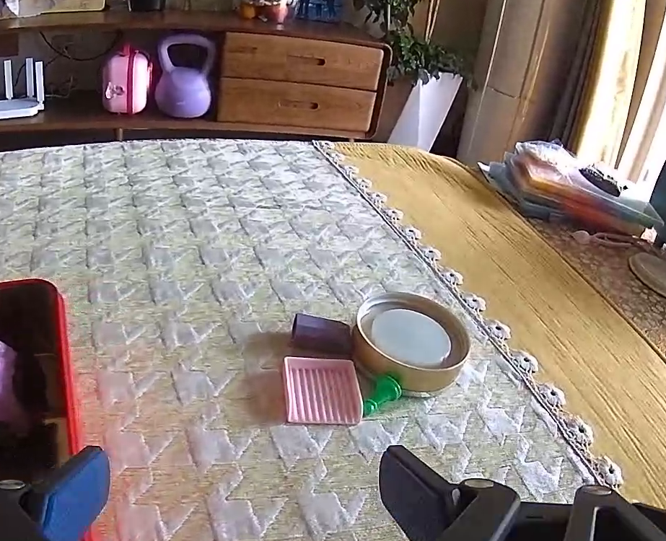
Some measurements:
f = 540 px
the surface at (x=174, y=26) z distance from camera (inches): 57.7
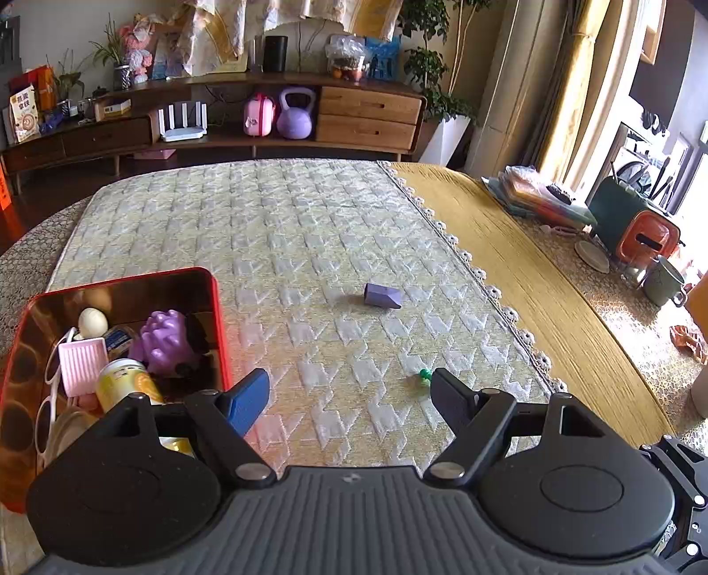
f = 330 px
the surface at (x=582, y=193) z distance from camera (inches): 59.4
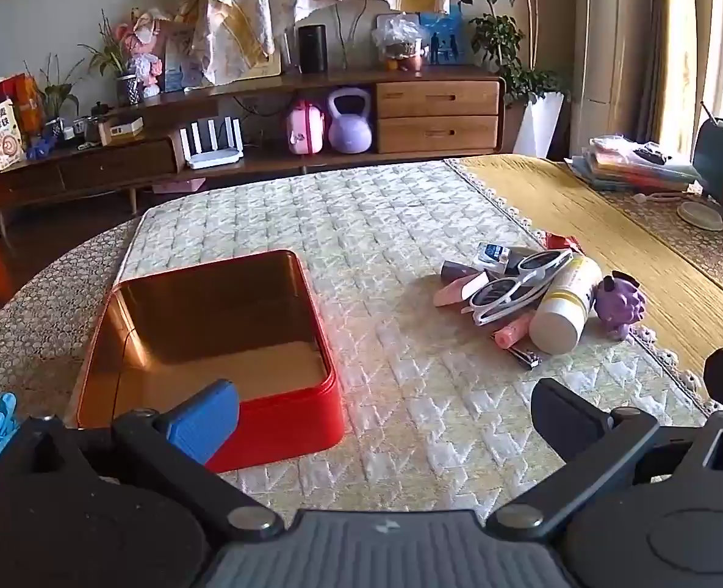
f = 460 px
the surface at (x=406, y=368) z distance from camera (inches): 14.8
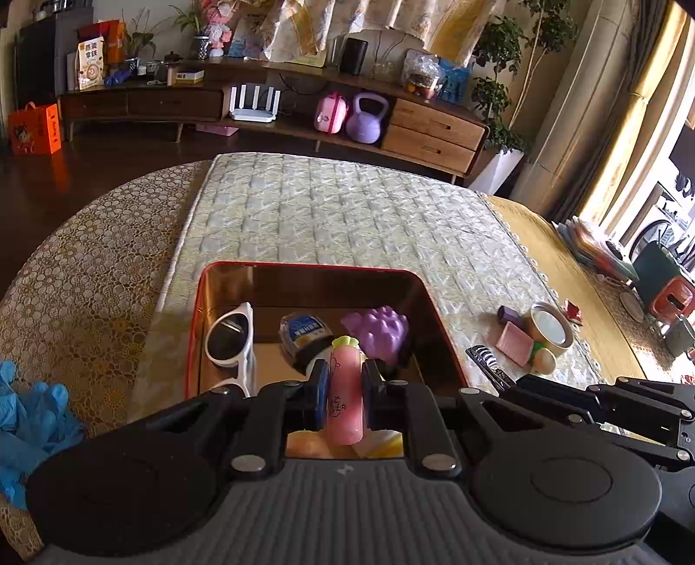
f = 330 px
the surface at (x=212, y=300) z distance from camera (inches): 10.0
